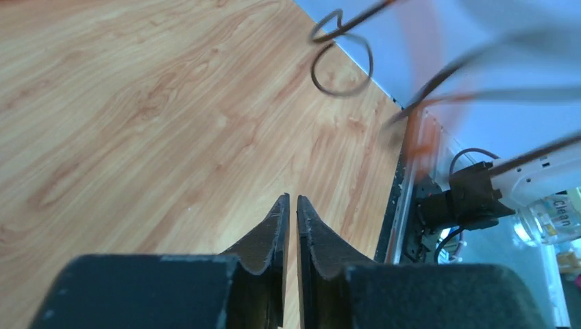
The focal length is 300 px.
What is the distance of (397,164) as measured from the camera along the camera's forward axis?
0.577 metres

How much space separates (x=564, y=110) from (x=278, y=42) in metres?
0.616

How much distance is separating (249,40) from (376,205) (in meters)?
0.341

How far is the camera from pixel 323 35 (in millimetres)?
611

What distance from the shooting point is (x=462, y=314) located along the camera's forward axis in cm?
3.1

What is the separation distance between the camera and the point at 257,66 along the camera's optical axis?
0.462 meters

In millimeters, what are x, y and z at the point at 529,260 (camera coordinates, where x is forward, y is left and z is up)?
(732, -585, -234)

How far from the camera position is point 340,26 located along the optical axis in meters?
0.637

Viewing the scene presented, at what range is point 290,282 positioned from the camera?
0.092 meters

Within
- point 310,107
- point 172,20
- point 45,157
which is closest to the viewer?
point 45,157

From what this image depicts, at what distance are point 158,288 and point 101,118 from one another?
1.098ft

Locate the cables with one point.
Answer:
(340, 93)

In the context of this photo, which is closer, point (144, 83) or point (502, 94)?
point (144, 83)

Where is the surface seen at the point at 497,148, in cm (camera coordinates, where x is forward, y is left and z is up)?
(73.9, -50.8, 4.8)

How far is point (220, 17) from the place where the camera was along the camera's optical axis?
0.459 m

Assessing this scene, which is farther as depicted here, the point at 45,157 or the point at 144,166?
the point at 144,166

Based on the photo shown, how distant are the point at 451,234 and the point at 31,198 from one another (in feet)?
1.938

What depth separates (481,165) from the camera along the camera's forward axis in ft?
1.480
